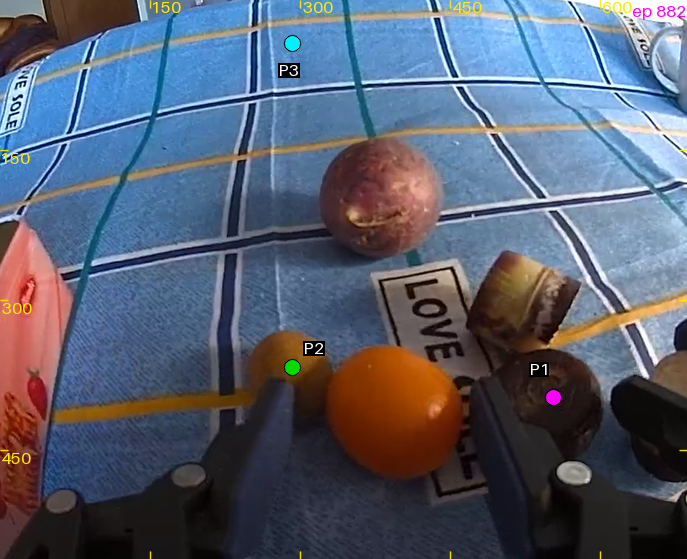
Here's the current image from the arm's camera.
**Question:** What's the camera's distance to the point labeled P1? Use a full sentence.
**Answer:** The point labeled P1 sits 0.113 metres from the camera.

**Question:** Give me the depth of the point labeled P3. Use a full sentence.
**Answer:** Looking through the camera, the point labeled P3 is about 0.320 metres away.

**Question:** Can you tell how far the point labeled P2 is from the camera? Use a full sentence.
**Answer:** From where the picture was taken, the point labeled P2 is about 0.129 metres away.

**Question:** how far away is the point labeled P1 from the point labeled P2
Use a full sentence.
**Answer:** The 3D distance between the point labeled P2 and the point labeled P1 comes to 0.076 metres.

